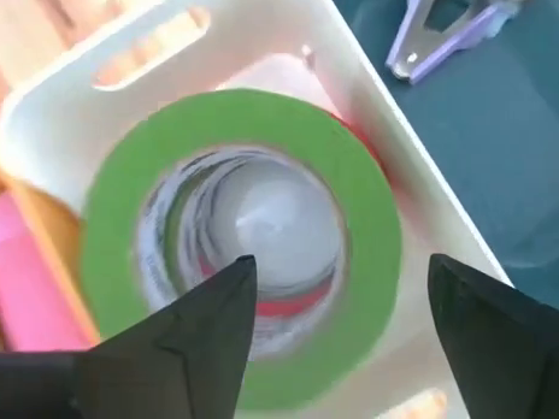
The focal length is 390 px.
the green tape roll located at (242, 246) offset from gripper (L/R) = Left 46 millimeters.
the teal bin located at (553, 142) left or right of hand = Right.
alignment offset from the tool axis to the pale purple staple remover located at (449, 21) = Right 63 millimeters and up 74 millimeters.
wrist image vertical delta from the tool axis to the teal bin located at (553, 142) = Up 14 millimeters.
